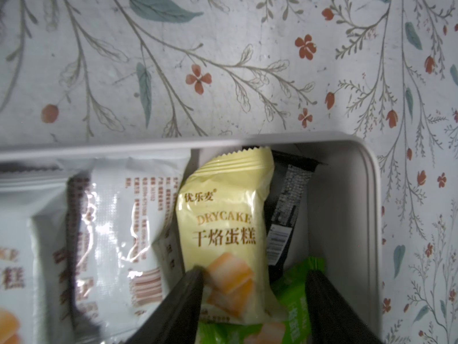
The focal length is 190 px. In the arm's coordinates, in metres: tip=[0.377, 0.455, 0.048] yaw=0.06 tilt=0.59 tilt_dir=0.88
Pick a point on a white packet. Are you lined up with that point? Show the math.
White packet: at (30, 318)
Spot straight below the gripper: (258, 279)
Error right in the image ≈ -0.085 m
Error up in the image ≈ 0.001 m
Image right, in the arm's axes = (cos(yaw), sin(yaw)) = (cos(0.06), sin(0.06)) = (0.998, 0.060)
Image up, in the arm's axes = (-sin(yaw), cos(yaw)) = (-0.060, 0.998)
Move = error right × image right + error up × image up = -0.085 × (0.998, 0.060) + 0.001 × (-0.060, 0.998) = (-0.085, -0.004) m
Target = tip + move = (0.377, 0.455) + (-0.085, -0.004) = (0.292, 0.451) m
Distance to move = √((-0.085)² + (-0.004)²) = 0.085 m
Lined up (within 0.02 m)? 0.085 ≥ 0.02, so no
